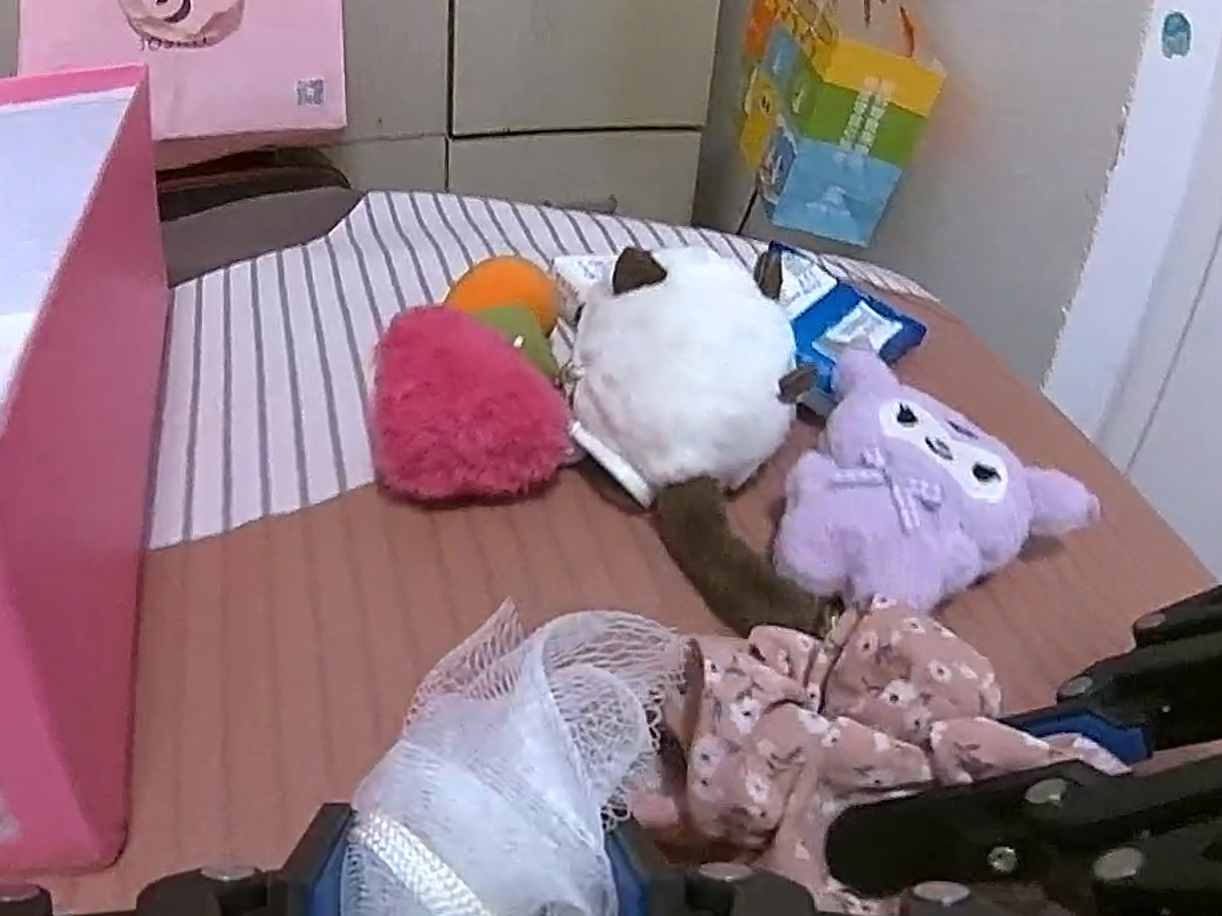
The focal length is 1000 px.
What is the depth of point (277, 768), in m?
0.23
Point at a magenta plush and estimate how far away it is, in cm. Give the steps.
Position in the image: (466, 421)
Edges: (372, 403), (565, 403)
Apparent size = 565 - 372 = 193 px
Real size ≈ 5.9 cm
Distance from the camera = focal length · real size / apparent size = 1000 · 5.9 / 193 = 30.6 cm
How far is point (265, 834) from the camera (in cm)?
22.0
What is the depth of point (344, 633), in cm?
27.1
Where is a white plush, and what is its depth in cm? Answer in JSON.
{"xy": [680, 366], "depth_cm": 28.9}
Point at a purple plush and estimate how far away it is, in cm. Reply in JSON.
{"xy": [909, 505], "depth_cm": 27.0}
